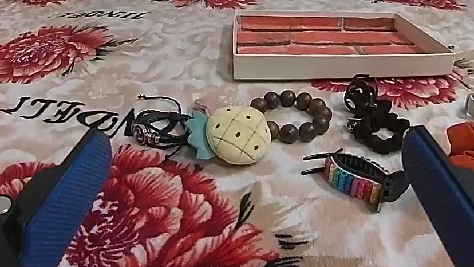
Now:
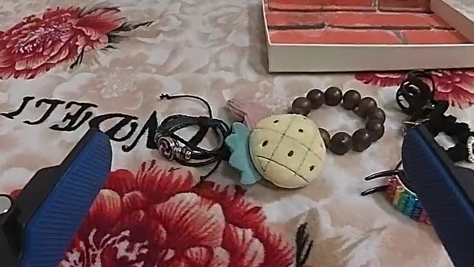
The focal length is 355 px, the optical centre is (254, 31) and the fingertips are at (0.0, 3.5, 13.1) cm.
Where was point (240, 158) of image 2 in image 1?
[197, 138]
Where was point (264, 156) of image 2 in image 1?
[216, 136]
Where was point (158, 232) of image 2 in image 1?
[128, 195]
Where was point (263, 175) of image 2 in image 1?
[216, 153]
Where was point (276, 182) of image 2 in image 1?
[226, 159]
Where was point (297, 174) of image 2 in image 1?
[243, 151]
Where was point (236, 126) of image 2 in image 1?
[196, 114]
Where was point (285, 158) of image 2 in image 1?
[233, 137]
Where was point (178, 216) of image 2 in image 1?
[145, 184]
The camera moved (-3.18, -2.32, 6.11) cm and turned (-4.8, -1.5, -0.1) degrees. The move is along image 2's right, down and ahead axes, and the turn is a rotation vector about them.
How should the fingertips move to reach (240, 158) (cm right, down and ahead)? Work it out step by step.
In image 1: (197, 138)
Lens distortion: small
With the camera's turn undone = (197, 138) rotated by (4.8, 1.5, 0.1) degrees = (207, 106)
Disparity in y = 106 - 158 = -52 px
Pixels from centre = 106 - 31 = 75 px
Depth = (focal length * move down - pixels from centre * move ahead) / disparity = (355 * (-2.32) - 75 * 6.11) / (-52) = (-823.6 - 458.25) / (-52) = -1281.85 / (-52) = 24.7 cm
Right of the camera ≈ -1.0 cm
Down from the camera ≈ 9.2 cm
Offset = (right, down, depth) - fingertips = (-1.0, 9.2, 24.7) - (0.0, 3.5, 13.1) = (-1.0, 5.7, 11.6) cm
Between the fingers? no
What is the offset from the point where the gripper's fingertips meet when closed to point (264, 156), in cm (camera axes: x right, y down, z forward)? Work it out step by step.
In image 1: (216, 136)
Lens distortion: small
With the camera's turn undone = (216, 136) rotated by (4.8, 1.5, 0.1) degrees = (226, 104)
Disparity in y = 104 - 156 = -52 px
Pixels from centre = 104 - 31 = 73 px
Depth = (focal length * move down - pixels from centre * move ahead) / disparity = (355 * (-2.32) - 73 * 6.11) / (-52) = (-823.6 - 446.03) / (-52) = -1269.63 / (-52) = 24.4 cm
Right of the camera ≈ 0.7 cm
Down from the camera ≈ 8.9 cm
Offset = (right, down, depth) - fingertips = (0.7, 8.9, 24.4) - (0.0, 3.5, 13.1) = (0.7, 5.4, 11.3) cm
Between the fingers? no
